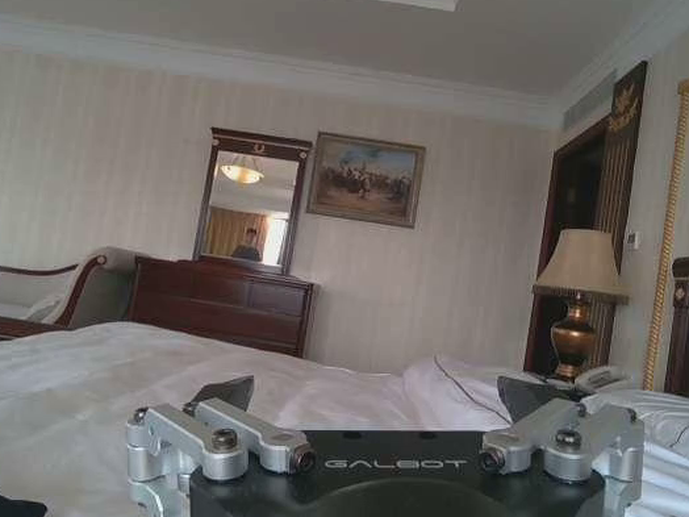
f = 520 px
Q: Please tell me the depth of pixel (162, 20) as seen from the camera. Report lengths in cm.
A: About 355.7 cm.
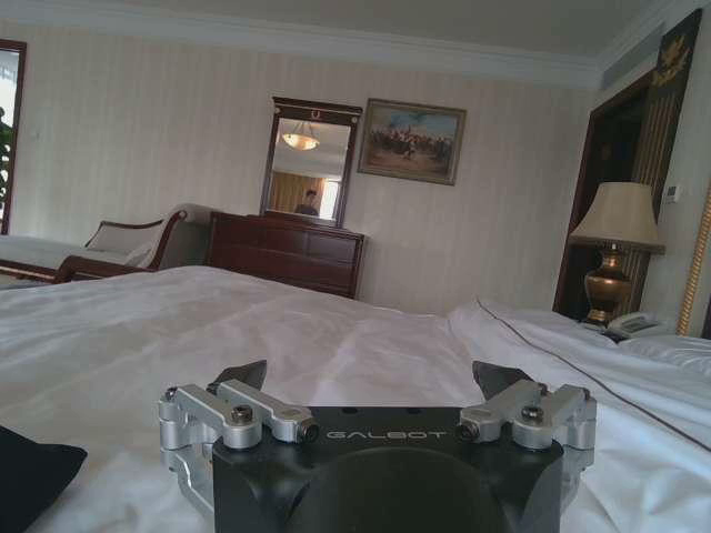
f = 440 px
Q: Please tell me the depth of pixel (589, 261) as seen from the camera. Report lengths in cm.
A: About 324.7 cm.
